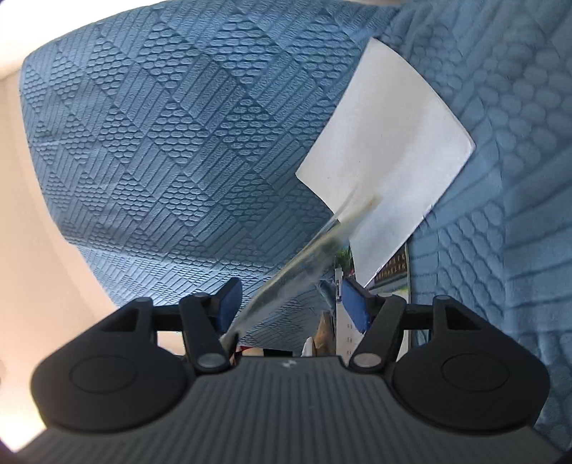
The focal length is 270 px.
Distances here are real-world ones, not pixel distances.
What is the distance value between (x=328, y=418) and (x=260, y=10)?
270 mm

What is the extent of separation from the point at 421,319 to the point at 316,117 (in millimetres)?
242

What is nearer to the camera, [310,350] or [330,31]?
[330,31]

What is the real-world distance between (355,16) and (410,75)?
0.085 meters

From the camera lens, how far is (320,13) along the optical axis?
0.599 feet

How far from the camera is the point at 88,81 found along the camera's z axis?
211 millimetres

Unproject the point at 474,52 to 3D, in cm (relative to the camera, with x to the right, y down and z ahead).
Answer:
(9.9, -9.2, 9.5)

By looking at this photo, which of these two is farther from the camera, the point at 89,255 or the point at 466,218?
the point at 89,255

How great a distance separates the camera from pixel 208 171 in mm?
292

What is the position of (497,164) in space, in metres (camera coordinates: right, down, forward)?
(0.096, -0.027, 0.093)

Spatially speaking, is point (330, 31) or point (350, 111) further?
point (350, 111)

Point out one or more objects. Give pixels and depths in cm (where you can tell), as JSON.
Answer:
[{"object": "blue cover", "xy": [161, 142], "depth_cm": 26.7}, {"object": "white booklet cover", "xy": [386, 150], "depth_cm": 20.4}, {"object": "thin sheet", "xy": [296, 264]}]

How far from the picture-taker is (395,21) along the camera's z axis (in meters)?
0.167

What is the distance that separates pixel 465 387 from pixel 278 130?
11.04 inches

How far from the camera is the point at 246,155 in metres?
0.292

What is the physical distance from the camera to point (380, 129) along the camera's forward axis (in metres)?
0.213

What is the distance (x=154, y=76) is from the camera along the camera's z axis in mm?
220

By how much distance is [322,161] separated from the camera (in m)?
0.292
